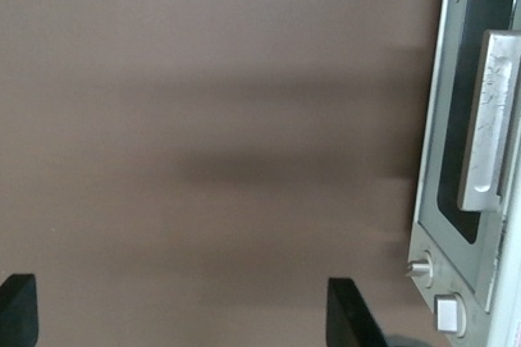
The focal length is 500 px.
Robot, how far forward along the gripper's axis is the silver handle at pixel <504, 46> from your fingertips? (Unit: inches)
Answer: about 8in
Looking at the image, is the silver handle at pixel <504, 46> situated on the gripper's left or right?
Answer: right
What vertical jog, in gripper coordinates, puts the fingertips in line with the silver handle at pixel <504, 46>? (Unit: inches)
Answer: up: 3in
